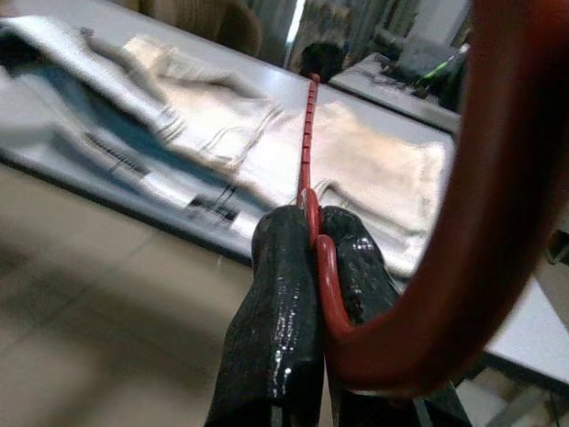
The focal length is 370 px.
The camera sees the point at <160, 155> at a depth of 0.360 metres.
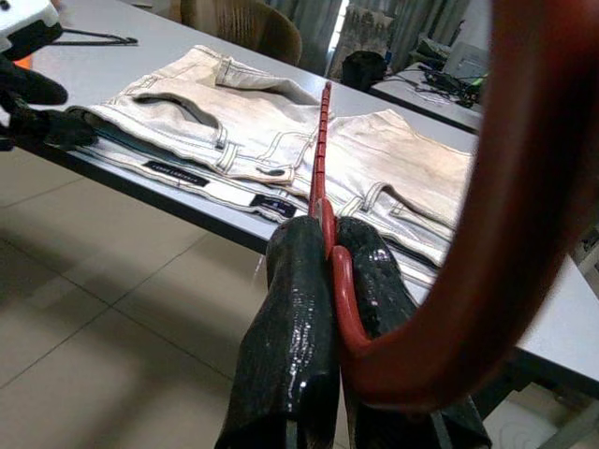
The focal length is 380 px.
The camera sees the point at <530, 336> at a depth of 0.304 metres.
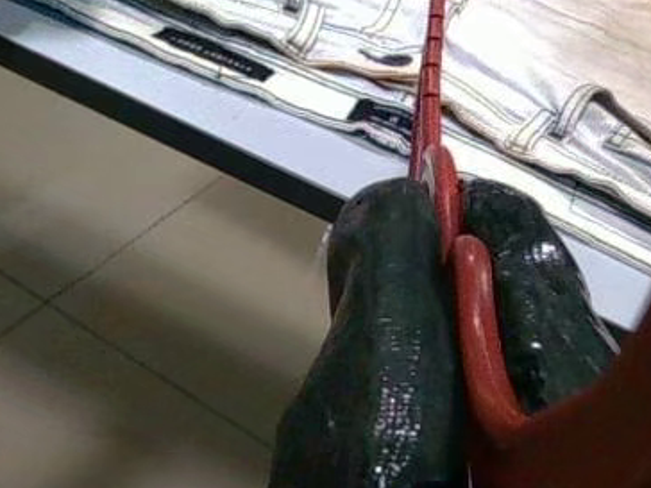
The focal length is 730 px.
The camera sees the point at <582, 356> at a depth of 0.061 metres.
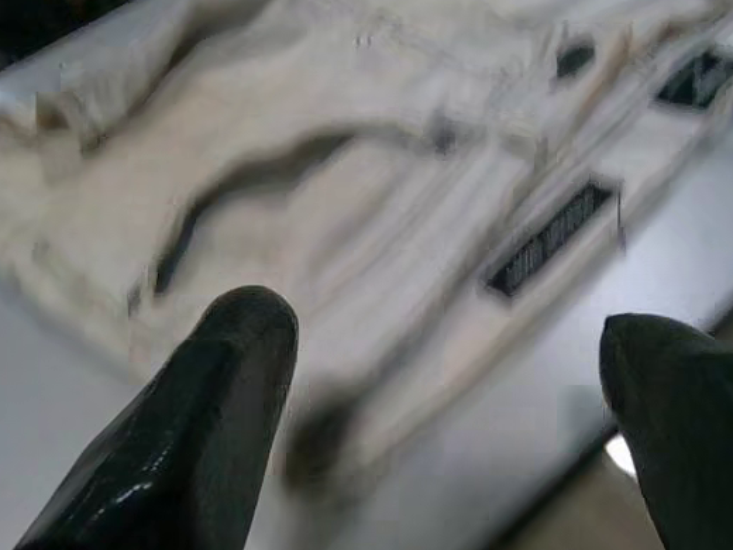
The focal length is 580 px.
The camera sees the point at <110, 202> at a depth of 0.289 metres.
